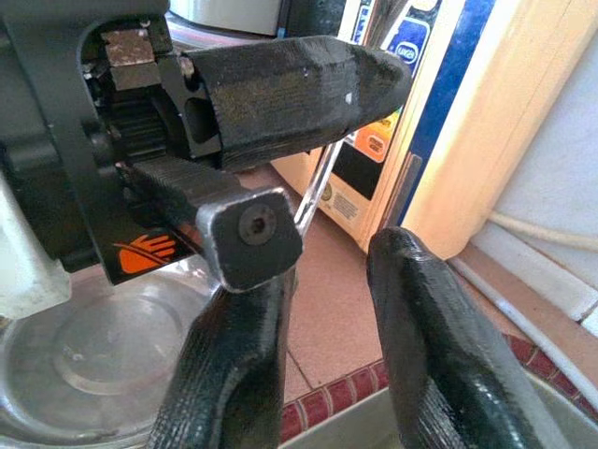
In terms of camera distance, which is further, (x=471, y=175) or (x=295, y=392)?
(x=471, y=175)

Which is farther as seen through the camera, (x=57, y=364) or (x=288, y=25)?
(x=288, y=25)

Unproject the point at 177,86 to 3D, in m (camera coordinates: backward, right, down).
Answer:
(-0.072, -0.023, -0.026)

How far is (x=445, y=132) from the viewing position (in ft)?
0.803

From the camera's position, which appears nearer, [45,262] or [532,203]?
[45,262]

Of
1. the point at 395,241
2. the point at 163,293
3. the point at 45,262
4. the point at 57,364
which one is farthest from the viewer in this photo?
the point at 163,293

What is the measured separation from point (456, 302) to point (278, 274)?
0.033 m

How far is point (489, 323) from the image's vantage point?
0.064 metres

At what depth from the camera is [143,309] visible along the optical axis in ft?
0.844

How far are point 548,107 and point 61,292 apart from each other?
356 millimetres

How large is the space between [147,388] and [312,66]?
205 mm

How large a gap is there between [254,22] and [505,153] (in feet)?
0.886

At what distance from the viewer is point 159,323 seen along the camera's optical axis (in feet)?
0.827

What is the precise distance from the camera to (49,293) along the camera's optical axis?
0.203 ft

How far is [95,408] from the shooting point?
199mm

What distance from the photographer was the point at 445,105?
0.791 feet

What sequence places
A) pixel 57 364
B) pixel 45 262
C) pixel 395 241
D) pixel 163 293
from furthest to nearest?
pixel 163 293, pixel 57 364, pixel 395 241, pixel 45 262

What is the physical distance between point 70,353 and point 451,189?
27.8cm

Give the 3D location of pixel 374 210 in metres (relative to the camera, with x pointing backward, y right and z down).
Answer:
(-0.306, 0.063, -0.007)

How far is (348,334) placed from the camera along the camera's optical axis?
0.277 meters

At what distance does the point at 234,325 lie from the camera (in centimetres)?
6.4

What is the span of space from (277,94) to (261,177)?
343 mm

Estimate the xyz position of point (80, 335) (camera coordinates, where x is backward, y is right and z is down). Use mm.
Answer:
(-232, -138, 74)
